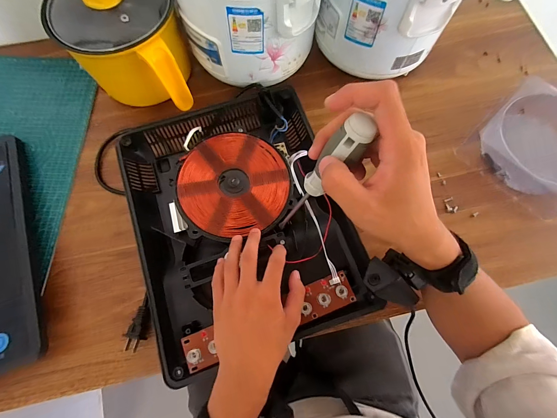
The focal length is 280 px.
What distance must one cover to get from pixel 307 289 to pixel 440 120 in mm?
386

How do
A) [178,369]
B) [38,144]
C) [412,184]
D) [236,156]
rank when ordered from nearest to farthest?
1. [412,184]
2. [178,369]
3. [236,156]
4. [38,144]

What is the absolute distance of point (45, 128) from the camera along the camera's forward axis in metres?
0.467

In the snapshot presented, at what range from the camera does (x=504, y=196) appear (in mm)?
432

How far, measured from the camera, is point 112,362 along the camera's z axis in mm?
365

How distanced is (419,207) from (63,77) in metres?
0.614

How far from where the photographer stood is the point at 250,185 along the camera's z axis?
1.245 feet

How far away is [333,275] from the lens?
0.345m

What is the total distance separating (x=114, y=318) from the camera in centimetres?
38.1

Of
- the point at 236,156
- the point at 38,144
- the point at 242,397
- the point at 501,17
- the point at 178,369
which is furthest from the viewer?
the point at 501,17

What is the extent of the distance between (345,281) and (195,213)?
0.211 meters

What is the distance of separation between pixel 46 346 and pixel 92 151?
0.284 m

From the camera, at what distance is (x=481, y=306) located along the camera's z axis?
0.926 ft

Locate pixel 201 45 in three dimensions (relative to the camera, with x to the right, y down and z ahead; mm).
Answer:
(-110, -236, 398)

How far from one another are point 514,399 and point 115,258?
491 millimetres

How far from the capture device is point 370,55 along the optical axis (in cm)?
42.5

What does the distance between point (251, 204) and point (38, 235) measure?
318 millimetres

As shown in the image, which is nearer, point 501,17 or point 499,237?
point 499,237

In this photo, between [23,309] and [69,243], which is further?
[69,243]

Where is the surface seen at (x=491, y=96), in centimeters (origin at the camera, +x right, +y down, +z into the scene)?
(37.5, -19.8, 48.7)

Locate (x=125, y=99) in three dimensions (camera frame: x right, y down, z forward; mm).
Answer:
(-254, -182, 458)

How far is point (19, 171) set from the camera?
1.386 feet
